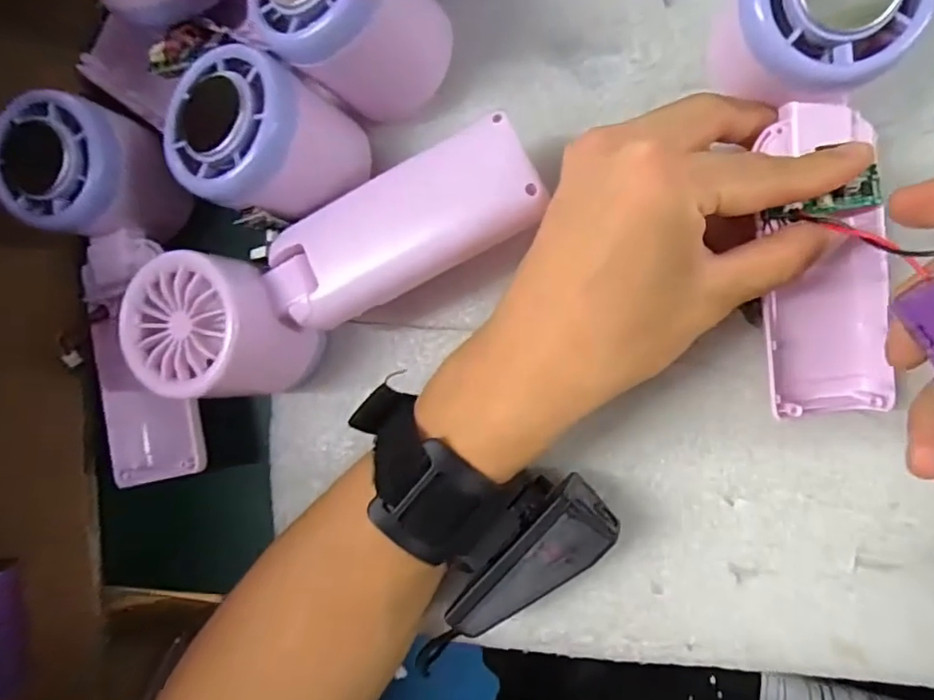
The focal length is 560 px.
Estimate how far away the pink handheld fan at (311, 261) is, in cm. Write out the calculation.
Edges: (125, 361), (543, 183)
Actual span: about 17.8 cm
Apparent span = sqrt((543 - 125)^2 + (361 - 183)^2) = 454 px
Depth = focal length * actual span / apparent span = 560 * 17.8 / 454 = 22.0 cm
